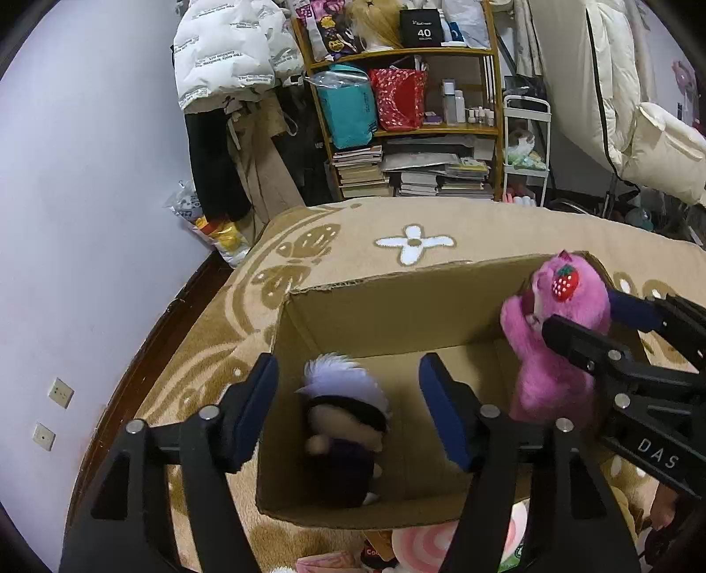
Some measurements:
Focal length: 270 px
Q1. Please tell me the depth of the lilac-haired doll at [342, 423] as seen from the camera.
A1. 16.6 cm.

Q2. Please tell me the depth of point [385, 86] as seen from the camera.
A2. 77.1 cm.

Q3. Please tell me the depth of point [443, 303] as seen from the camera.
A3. 19.5 cm.

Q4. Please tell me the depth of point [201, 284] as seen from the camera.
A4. 113.6 cm.

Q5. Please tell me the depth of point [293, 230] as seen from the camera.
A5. 50.4 cm.

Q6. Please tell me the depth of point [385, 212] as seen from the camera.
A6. 46.7 cm.

